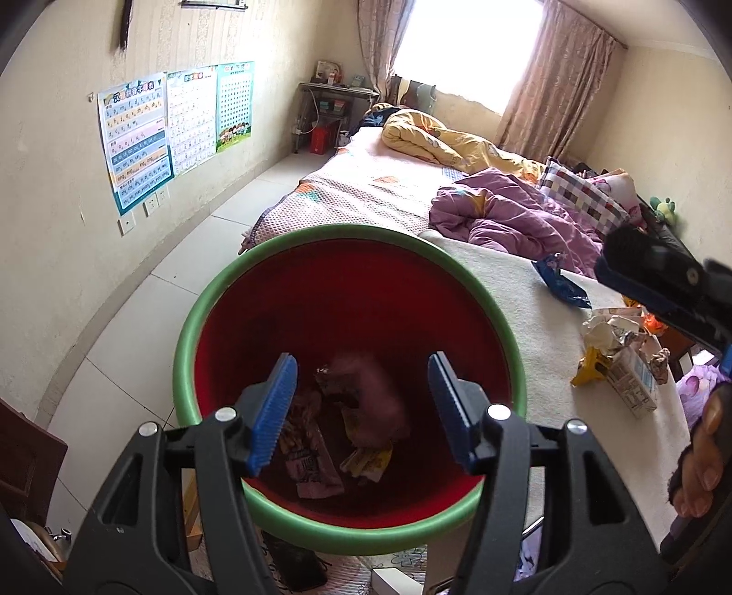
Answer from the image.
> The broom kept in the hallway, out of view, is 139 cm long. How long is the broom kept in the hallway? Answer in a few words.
139 cm long
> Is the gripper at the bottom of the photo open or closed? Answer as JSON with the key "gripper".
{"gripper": "open"}
> Give me the depth of the counter at pixel (517,293). I need it in m. Return JSON.
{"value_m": 0.316}
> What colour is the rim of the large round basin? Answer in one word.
Green
> Taking depth into account, what's the distance between the counter at pixel (517,293) and the spot at (461,420), in m? Return JSON.
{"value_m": 0.292}
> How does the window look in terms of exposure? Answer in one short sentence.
The window is overexposed and looks almost pure white.
